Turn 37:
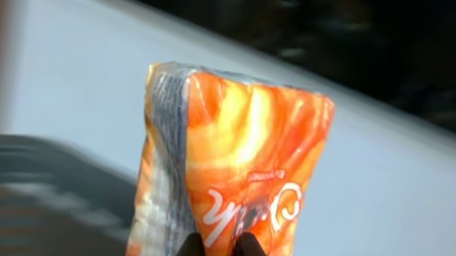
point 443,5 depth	498 millimeters
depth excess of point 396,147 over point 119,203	183 millimeters
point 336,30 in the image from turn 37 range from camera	533 millimeters
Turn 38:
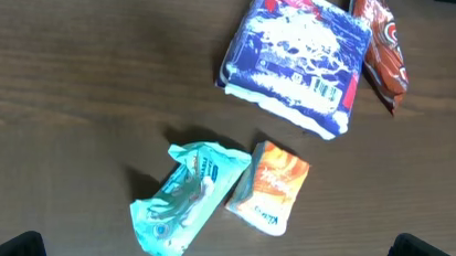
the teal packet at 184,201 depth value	300 millimeters
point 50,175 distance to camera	312 millimeters
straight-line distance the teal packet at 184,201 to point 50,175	124 millimeters
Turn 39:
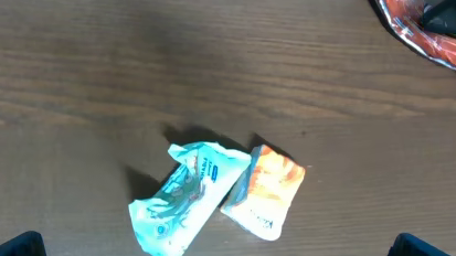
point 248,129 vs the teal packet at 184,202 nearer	the teal packet at 184,202
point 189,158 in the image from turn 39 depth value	308 millimeters
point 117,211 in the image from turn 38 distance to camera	318 millimeters
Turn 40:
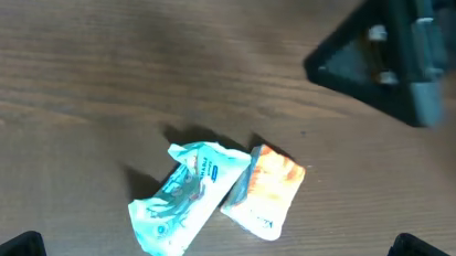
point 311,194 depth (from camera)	371 millimeters
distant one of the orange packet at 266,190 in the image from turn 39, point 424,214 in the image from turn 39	point 424,214 in the image from turn 39
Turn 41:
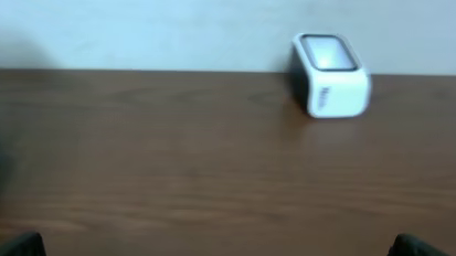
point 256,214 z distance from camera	343 millimeters
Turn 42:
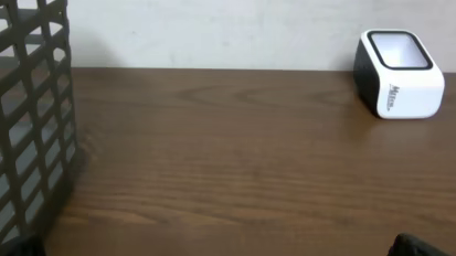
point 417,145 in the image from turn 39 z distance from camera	418 millimeters
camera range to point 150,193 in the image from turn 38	329 millimeters
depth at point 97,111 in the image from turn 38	337 millimeters
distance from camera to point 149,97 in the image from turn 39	354 millimeters
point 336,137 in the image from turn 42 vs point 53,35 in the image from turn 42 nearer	point 53,35 in the image from turn 42
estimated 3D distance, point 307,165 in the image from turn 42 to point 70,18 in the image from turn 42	440 millimeters
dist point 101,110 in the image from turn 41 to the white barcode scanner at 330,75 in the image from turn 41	316 millimeters
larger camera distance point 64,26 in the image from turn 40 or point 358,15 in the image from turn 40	point 64,26 in the image from turn 40
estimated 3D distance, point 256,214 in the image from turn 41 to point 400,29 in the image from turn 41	486 millimeters
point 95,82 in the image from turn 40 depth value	344 millimeters
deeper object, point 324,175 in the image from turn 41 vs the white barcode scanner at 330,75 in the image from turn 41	the white barcode scanner at 330,75 in the image from turn 41
